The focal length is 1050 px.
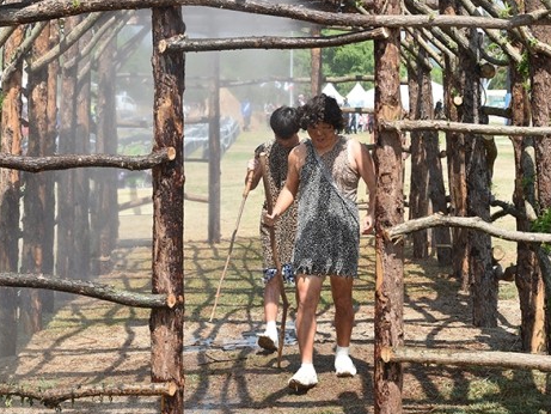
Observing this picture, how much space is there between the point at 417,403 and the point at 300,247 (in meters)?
1.27

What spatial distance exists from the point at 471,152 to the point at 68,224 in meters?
5.07

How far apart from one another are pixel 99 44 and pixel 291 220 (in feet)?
20.5

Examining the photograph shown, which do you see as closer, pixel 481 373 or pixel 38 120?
pixel 481 373

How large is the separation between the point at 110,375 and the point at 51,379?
1.39ft

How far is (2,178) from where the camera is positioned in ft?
27.4

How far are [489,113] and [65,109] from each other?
5.03 metres

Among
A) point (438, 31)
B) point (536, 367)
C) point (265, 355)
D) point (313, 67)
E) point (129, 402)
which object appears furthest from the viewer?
point (313, 67)

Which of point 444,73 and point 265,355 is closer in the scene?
point 265,355

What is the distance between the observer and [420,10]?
895 centimetres

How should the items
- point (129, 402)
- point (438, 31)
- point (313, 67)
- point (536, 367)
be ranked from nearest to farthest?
1. point (536, 367)
2. point (129, 402)
3. point (438, 31)
4. point (313, 67)

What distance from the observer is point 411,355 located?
539 cm

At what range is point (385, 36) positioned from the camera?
546 cm

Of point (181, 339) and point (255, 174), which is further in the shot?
point (255, 174)

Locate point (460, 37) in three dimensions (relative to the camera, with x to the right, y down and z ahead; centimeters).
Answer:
(148, -135, 843)

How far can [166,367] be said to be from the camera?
18.2 feet

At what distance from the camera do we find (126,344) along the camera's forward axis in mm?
8789

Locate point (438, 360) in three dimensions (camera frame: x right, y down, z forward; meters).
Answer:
(0.84, 0.79, 5.39)

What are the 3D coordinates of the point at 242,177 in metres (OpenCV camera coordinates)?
(-0.91, -0.79, 28.40)

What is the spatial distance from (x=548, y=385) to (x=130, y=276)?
7.04 m

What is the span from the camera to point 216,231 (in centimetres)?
1612

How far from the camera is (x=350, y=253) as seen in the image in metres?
6.98

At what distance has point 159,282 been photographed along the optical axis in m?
5.51
